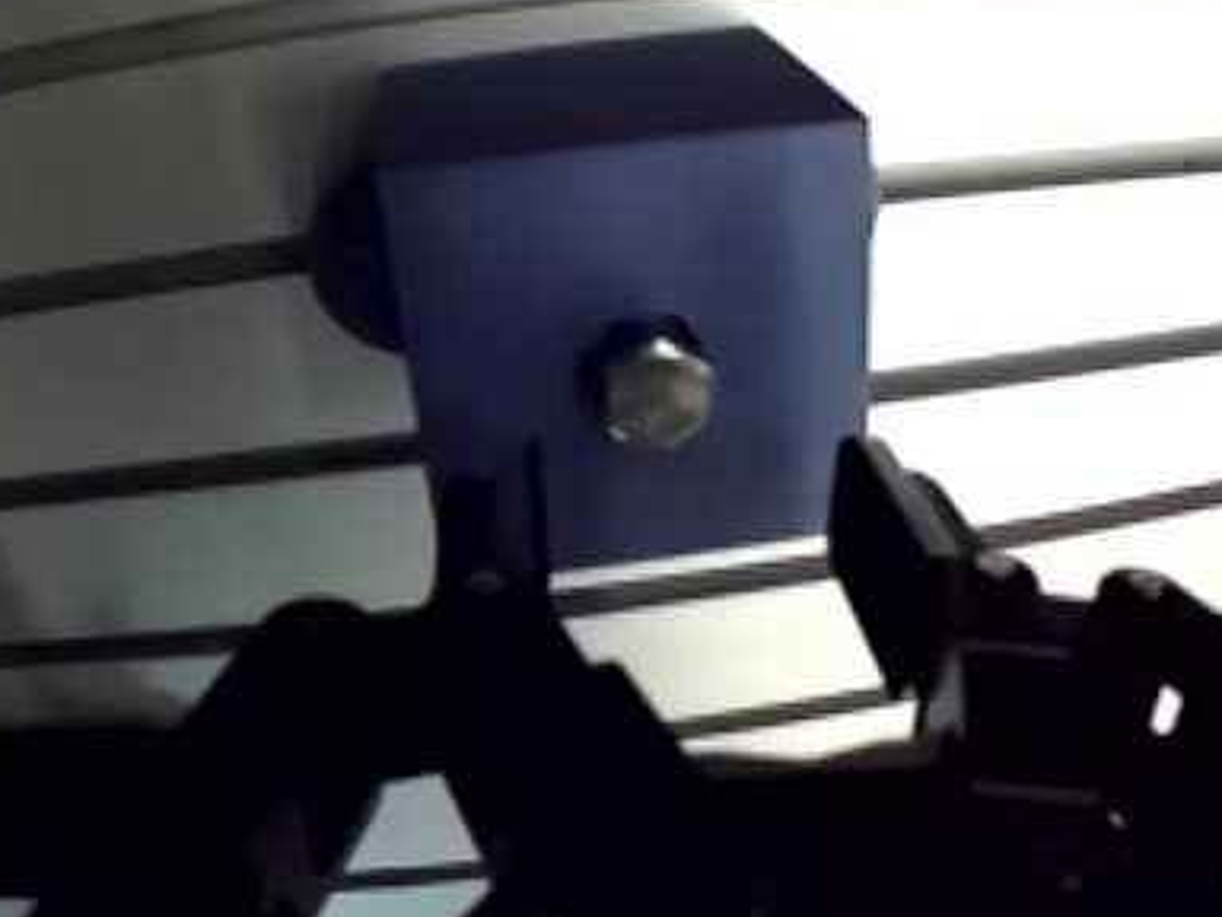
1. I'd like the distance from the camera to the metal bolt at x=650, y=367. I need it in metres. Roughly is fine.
0.18 metres
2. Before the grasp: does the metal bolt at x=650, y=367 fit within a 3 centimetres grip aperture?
yep
